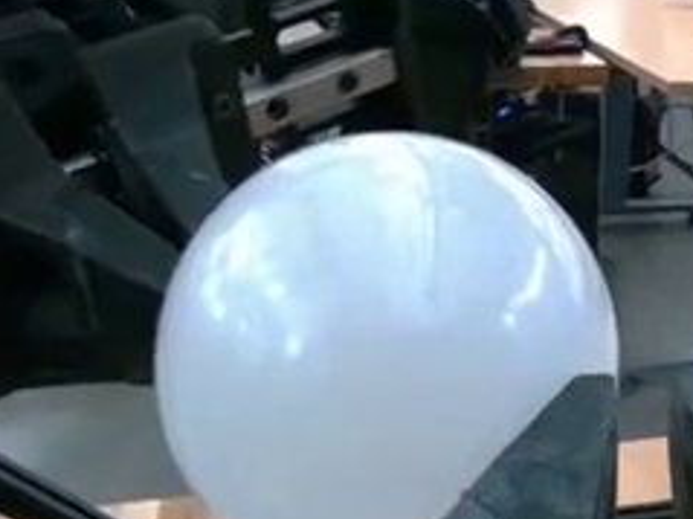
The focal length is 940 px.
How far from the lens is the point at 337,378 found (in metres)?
0.100

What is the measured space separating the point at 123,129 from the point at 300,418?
0.094 metres

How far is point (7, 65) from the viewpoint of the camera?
0.613 ft

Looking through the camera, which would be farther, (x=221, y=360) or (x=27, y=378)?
(x=27, y=378)

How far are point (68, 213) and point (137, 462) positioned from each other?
2.163 metres

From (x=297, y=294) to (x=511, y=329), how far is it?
2.3cm

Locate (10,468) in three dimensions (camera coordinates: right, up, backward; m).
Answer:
(-0.182, -0.117, -0.574)

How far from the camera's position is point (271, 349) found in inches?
3.98

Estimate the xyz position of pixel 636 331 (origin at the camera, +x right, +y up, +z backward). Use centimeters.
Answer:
(77.2, -19.4, -242.5)

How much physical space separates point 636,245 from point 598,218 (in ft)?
0.501

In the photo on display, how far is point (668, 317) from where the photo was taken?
2480 millimetres

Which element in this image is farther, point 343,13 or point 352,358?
point 343,13

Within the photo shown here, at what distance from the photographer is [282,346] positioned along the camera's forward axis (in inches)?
3.96

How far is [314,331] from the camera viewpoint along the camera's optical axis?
0.100 metres

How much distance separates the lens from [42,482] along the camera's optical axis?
58.1 centimetres

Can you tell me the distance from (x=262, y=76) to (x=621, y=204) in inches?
122.13

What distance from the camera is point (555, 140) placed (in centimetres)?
254.6

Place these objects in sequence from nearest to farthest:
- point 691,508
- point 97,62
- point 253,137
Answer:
point 691,508, point 97,62, point 253,137

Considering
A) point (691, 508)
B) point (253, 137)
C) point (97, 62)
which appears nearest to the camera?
point (691, 508)

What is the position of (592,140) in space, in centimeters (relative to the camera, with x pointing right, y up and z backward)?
(73.2, 35.6, -272.8)

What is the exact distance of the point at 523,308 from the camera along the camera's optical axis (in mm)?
104

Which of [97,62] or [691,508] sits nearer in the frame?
[691,508]

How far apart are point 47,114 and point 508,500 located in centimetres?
13.6
